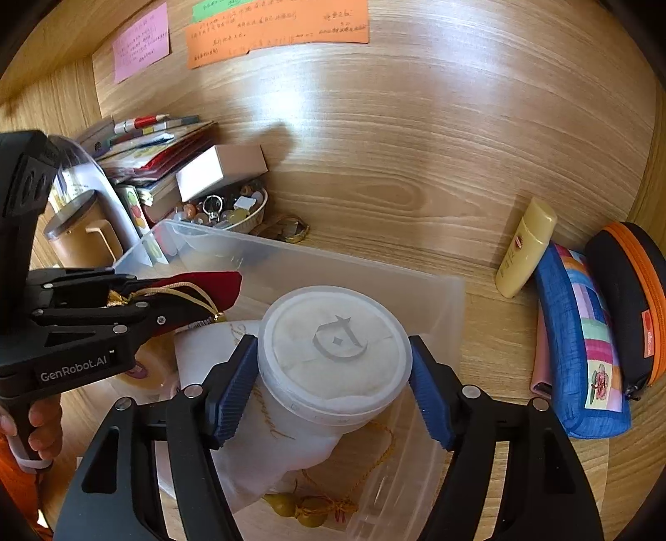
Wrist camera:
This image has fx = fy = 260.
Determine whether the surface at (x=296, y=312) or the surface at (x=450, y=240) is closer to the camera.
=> surface at (x=296, y=312)
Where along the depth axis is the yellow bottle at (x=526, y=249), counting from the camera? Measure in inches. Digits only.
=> 7.0
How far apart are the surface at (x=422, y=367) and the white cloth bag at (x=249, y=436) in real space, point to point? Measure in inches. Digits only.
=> 3.0
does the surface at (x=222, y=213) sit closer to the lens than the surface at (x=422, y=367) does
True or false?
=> false
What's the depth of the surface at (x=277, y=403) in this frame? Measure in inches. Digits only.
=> 3.8
